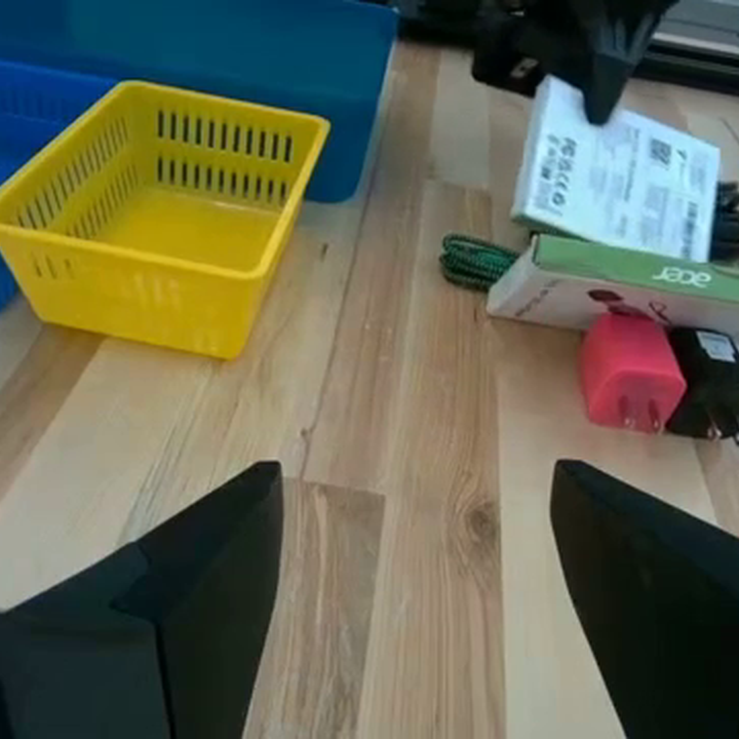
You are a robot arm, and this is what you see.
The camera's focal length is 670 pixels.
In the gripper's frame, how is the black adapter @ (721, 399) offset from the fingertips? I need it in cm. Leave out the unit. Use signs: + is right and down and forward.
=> 13.7, 4.7, 15.8
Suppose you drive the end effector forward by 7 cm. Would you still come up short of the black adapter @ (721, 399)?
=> Yes.
